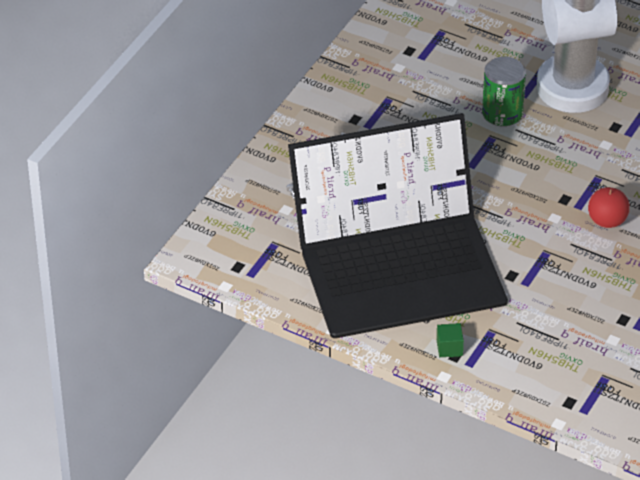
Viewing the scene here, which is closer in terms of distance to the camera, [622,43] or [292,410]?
[622,43]

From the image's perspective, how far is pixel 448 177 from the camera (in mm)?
4779

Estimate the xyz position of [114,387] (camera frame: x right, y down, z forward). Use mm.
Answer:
(-394, 283, 5325)

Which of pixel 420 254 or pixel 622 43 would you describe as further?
pixel 622 43

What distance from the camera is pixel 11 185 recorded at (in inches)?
240.82

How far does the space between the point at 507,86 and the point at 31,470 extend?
1.334 meters

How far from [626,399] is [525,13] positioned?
37.75 inches

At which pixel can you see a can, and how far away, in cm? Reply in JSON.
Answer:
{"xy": [503, 91], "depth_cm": 492.2}

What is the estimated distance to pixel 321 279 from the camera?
471.2 centimetres

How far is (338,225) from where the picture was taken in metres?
4.762

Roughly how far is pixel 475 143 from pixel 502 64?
0.149 m

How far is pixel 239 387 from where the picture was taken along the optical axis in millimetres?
5708

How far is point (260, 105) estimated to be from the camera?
5.473 m

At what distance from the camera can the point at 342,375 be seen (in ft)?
18.801

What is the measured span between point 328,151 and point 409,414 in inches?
42.63

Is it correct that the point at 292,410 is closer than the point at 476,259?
No

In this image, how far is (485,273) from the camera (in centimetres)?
472.2

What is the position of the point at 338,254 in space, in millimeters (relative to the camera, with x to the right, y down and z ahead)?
(32, 25, 4752)
